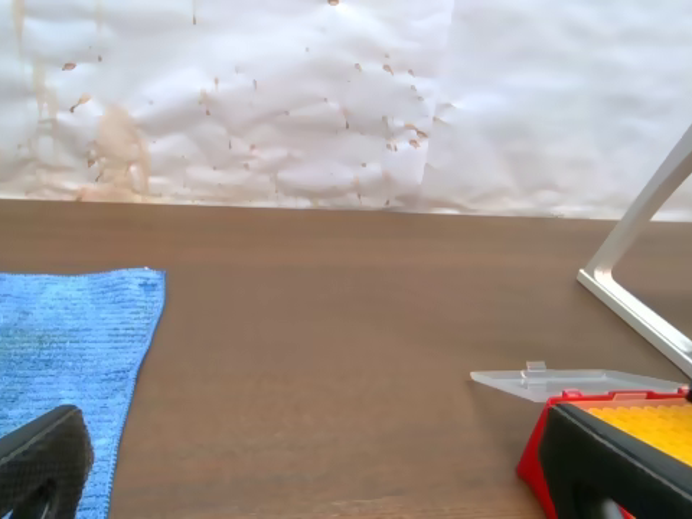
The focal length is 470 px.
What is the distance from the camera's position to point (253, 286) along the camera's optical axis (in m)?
0.450

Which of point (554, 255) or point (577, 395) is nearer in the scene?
point (577, 395)

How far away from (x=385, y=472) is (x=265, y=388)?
0.102 m

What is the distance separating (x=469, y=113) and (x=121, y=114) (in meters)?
0.431

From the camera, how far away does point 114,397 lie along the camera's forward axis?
302mm

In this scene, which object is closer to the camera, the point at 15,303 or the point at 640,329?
the point at 15,303

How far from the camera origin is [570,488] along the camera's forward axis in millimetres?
85

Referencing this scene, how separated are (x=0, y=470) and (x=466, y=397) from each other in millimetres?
334

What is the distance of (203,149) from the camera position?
0.564 m

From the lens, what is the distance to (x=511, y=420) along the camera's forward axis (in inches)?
13.69

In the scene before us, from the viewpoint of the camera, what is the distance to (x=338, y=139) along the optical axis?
595 millimetres

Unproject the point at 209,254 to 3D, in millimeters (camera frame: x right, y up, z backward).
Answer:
(-147, 5, -491)

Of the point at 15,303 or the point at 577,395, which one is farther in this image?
the point at 15,303

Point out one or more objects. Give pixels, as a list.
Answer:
- tip box [655, 441]

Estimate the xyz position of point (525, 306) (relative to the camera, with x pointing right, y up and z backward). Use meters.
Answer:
(0.179, -0.047, -0.489)

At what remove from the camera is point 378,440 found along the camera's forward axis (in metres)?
0.313

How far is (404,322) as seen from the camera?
435 millimetres

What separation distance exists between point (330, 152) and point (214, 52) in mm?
182
